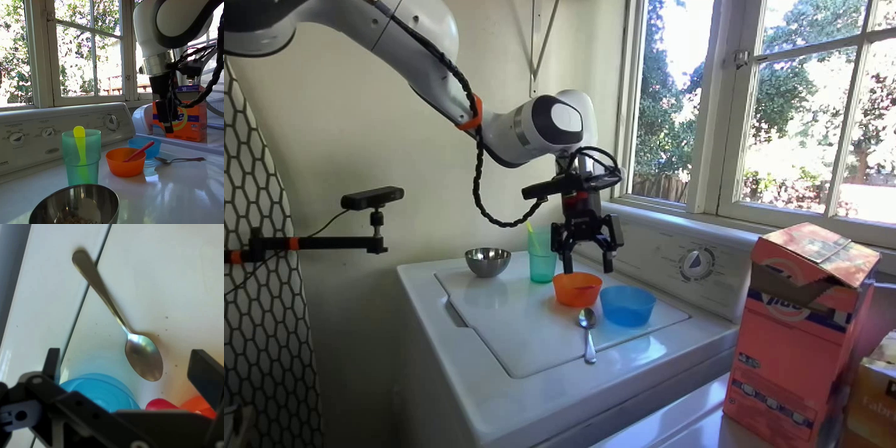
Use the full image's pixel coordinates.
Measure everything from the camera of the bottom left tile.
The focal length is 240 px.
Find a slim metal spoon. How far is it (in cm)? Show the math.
Pixel: (137, 343)
Opposite edges: (72, 257), (160, 378)
Span in the image = √((160 − 72)² + (378 − 257)²) = 150 px
Physical span ≈ 16.9 cm
Distance = focal length × physical span / span in the image = 240 × 16.9 / 150 = 27.0 cm
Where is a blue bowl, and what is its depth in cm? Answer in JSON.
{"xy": [106, 390], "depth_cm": 25.3}
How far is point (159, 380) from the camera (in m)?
0.274
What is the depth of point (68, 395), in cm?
9.6
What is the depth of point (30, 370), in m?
0.318
